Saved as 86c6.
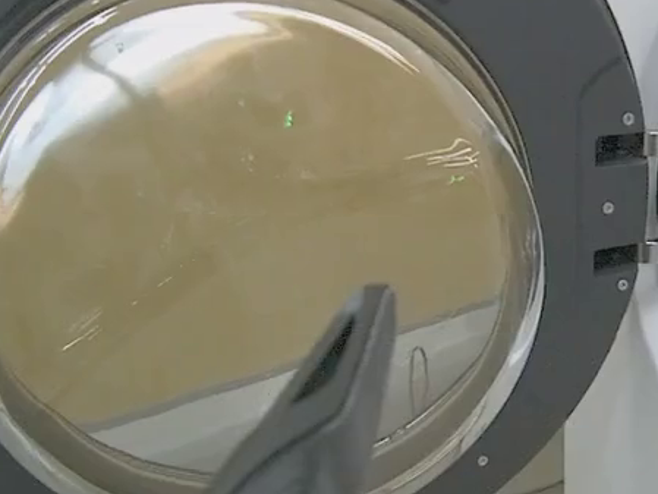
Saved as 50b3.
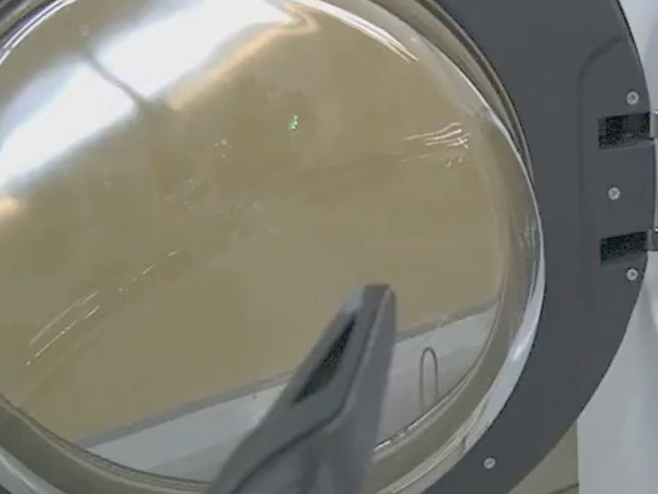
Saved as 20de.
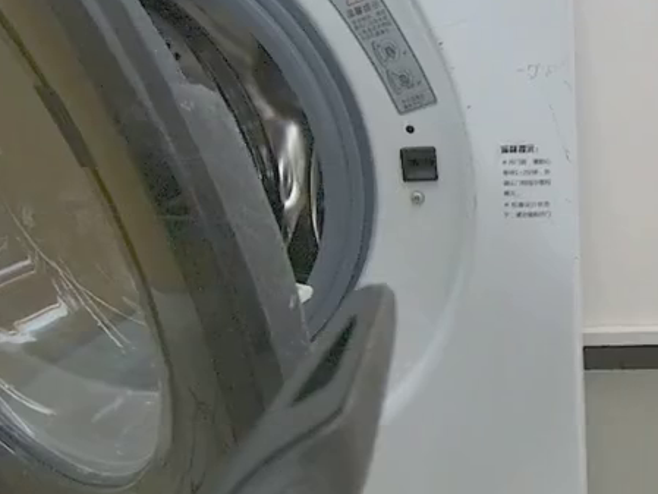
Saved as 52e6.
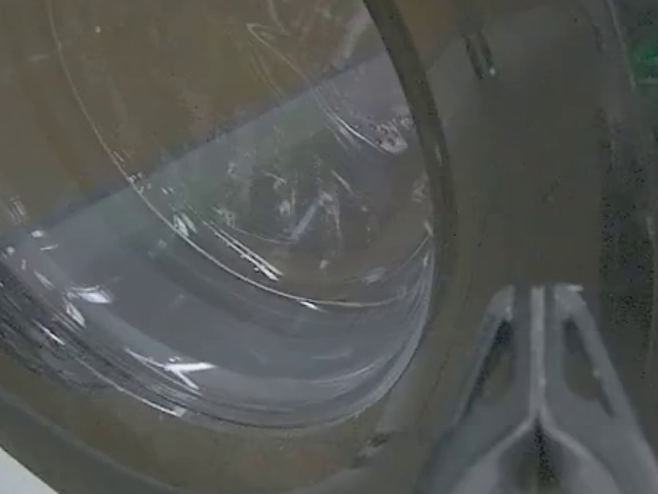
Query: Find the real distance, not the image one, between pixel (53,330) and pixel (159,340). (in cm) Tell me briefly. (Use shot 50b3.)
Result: Straight line: 4.5 cm.
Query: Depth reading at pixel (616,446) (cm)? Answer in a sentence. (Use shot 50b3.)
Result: The depth is 54.3 cm.
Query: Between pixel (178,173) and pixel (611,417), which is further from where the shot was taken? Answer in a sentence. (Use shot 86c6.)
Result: It's pixel (611,417).
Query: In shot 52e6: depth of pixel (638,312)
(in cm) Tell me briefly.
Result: Depth: 19.3 cm.
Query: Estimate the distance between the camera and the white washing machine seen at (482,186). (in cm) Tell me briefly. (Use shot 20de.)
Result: Roughly 42.8 cm from the viewpoint.
